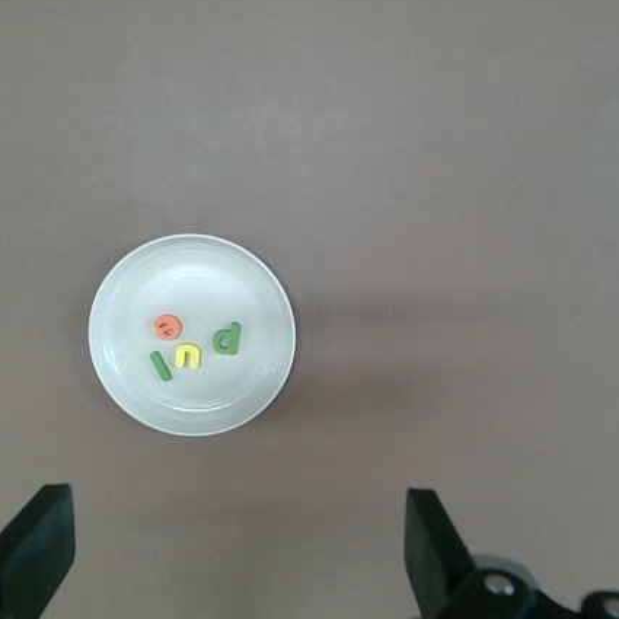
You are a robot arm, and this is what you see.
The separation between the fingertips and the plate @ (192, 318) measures 40.2 centimeters.
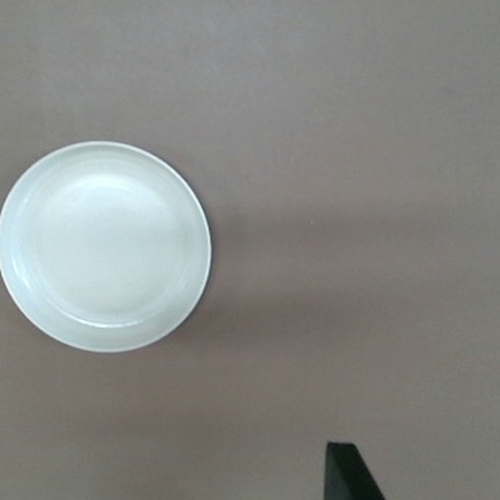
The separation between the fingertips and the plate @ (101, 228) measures 40.2 centimeters.
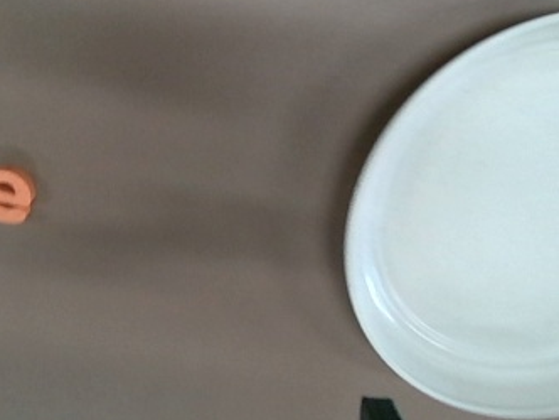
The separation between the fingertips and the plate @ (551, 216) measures 22.3 centimeters.
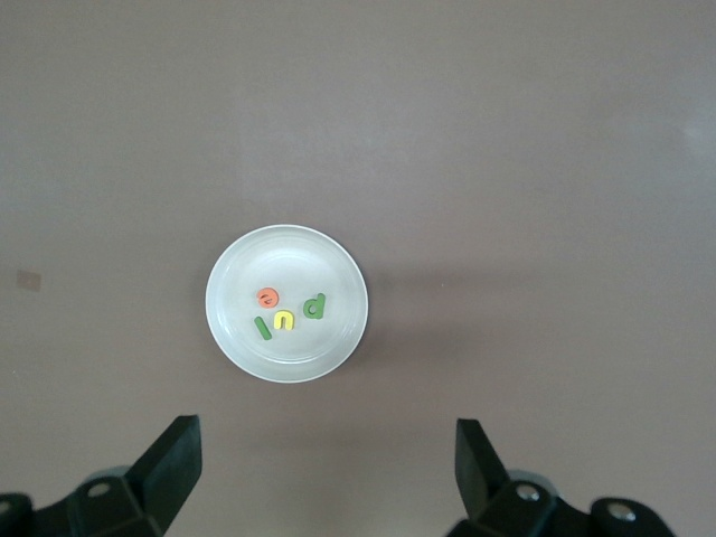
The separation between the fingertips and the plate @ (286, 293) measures 39.1 centimeters.
